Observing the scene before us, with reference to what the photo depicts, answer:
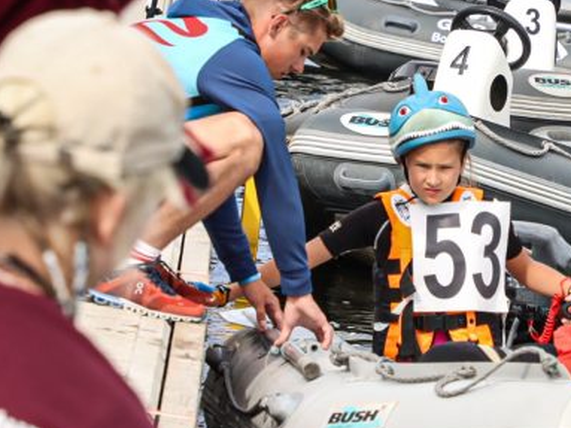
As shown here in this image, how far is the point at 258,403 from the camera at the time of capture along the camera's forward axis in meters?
13.7

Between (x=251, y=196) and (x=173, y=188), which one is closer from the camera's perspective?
(x=173, y=188)

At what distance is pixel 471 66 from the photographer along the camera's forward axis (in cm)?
2157

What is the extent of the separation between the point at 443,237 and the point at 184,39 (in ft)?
4.45

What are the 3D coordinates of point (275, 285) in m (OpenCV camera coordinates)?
(-0.04, 0.27, 15.33)

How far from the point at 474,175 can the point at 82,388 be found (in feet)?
55.5

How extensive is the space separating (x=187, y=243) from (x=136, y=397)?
14060 millimetres

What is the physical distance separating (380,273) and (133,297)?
0.91 metres

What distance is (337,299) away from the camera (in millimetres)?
20838

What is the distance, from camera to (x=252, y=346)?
1456 cm

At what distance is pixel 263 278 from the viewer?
1493 centimetres

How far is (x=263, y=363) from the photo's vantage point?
14215mm

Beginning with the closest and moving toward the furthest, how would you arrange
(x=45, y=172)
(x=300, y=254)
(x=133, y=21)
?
(x=45, y=172) < (x=300, y=254) < (x=133, y=21)

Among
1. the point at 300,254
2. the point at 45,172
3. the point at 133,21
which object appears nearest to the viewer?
the point at 45,172

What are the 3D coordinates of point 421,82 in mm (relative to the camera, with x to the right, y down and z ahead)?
(512, -495, 15614)

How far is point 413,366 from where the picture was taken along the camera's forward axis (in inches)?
524

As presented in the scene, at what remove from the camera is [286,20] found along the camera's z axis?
44.8ft

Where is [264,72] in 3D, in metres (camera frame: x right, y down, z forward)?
(-0.07, -0.47, 13.69)

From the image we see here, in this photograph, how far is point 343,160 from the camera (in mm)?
21375

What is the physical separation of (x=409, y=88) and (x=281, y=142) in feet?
30.9

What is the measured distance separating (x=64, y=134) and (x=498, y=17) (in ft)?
61.6

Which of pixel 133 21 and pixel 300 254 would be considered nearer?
pixel 300 254
